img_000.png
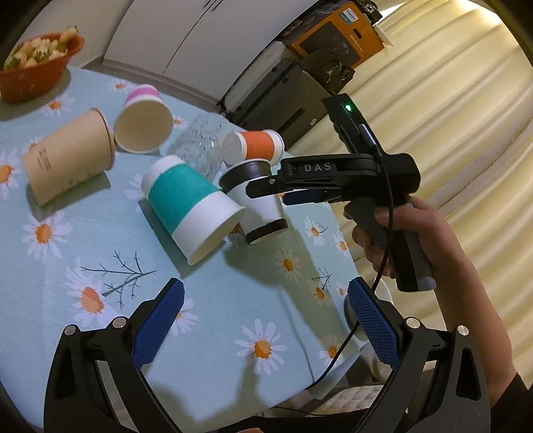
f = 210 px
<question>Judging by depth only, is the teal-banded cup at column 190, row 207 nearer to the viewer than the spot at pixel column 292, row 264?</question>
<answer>Yes</answer>
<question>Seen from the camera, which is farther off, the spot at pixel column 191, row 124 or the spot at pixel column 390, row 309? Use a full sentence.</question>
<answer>Of the spot at pixel column 191, row 124 and the spot at pixel column 390, row 309, the one with the larger depth is the spot at pixel column 191, row 124.</answer>
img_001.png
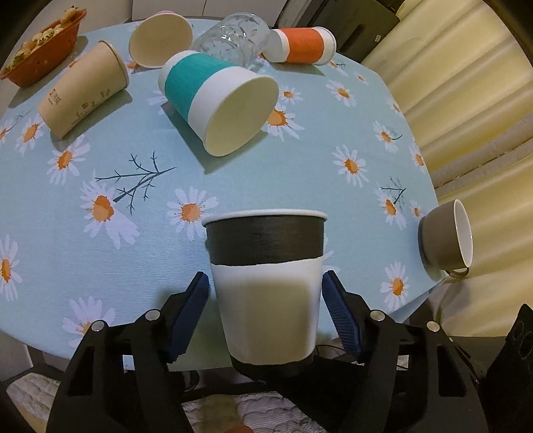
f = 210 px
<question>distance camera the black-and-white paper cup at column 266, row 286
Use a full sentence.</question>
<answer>The black-and-white paper cup at column 266, row 286 has a depth from the camera of 3.4 inches.</answer>
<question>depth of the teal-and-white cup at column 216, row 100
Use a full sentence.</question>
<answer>The depth of the teal-and-white cup at column 216, row 100 is 4.2 inches.</answer>
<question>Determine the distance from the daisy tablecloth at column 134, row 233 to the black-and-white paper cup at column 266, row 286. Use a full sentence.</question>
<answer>Between the daisy tablecloth at column 134, row 233 and the black-and-white paper cup at column 266, row 286, the distance is 4.3 inches.</answer>
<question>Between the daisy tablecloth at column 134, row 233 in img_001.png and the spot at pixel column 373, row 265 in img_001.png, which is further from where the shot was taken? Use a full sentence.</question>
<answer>Ranking the spot at pixel column 373, row 265 in img_001.png and the daisy tablecloth at column 134, row 233 in img_001.png by depth, the farther comes out as the spot at pixel column 373, row 265 in img_001.png.</answer>
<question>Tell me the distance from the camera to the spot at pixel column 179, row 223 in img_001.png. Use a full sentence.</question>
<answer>The camera depth at the spot at pixel column 179, row 223 in img_001.png is 5.6 inches.</answer>
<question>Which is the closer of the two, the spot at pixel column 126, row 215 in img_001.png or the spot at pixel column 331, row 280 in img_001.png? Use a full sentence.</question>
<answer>For the spot at pixel column 126, row 215 in img_001.png versus the spot at pixel column 331, row 280 in img_001.png, closer to the camera is the spot at pixel column 331, row 280 in img_001.png.</answer>
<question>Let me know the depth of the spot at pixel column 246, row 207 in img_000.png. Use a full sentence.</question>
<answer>The depth of the spot at pixel column 246, row 207 in img_000.png is 9.4 inches.</answer>
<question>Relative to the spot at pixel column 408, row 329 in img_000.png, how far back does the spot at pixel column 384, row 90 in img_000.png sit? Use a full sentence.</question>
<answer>The camera's distance to the spot at pixel column 384, row 90 in img_000.png is greater than its distance to the spot at pixel column 408, row 329 in img_000.png by 31.3 inches.</answer>
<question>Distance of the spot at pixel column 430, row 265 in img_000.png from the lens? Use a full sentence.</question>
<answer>The distance between the lens and the spot at pixel column 430, row 265 in img_000.png is 5.9 inches.</answer>
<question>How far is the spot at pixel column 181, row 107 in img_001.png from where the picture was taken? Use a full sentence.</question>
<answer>The spot at pixel column 181, row 107 in img_001.png has a depth from the camera of 5.1 inches.</answer>
